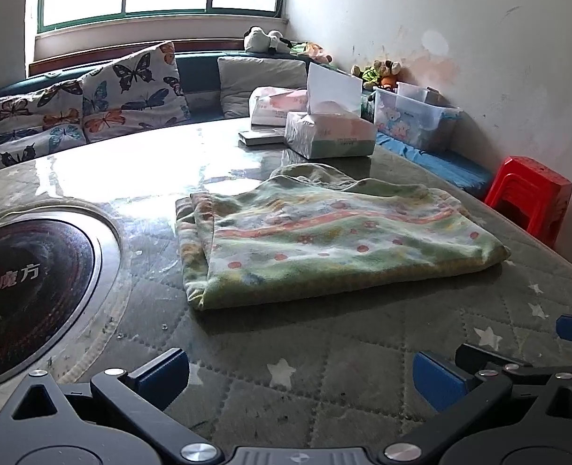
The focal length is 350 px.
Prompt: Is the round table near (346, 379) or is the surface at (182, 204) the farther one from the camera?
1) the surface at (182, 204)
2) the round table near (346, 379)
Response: 1

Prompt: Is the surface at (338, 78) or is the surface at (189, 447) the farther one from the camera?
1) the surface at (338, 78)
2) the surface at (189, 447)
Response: 1

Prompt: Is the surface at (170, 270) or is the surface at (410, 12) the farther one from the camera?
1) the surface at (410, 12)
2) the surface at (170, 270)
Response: 1

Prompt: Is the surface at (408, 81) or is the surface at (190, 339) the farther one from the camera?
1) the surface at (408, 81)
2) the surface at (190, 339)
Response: 1

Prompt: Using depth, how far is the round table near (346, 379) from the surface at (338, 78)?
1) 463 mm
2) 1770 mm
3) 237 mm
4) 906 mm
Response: 1

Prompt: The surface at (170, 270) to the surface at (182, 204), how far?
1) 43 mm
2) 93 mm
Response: 2

